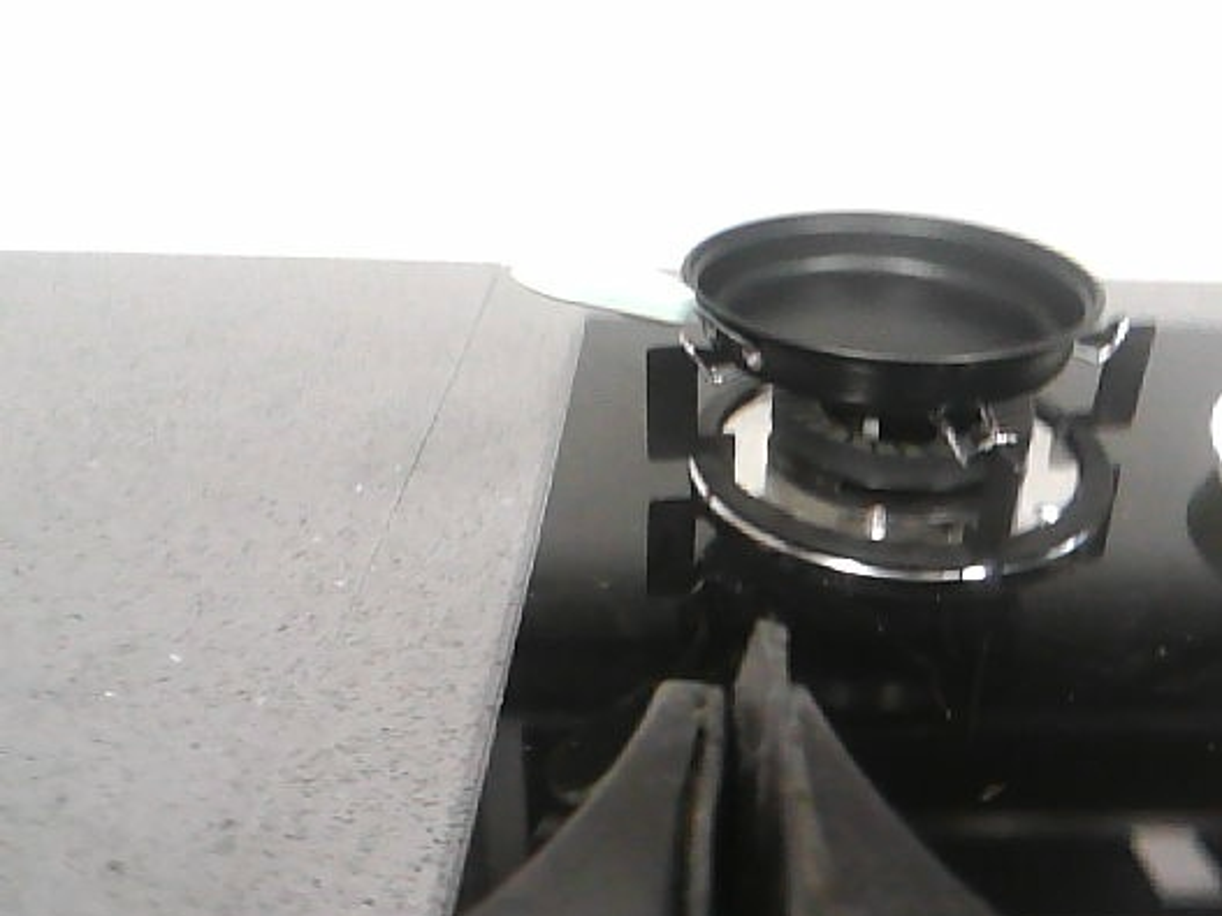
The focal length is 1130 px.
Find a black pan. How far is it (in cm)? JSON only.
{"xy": [873, 311], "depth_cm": 48.1}
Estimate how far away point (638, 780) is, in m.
0.092
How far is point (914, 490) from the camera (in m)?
0.439
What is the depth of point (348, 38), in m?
0.652
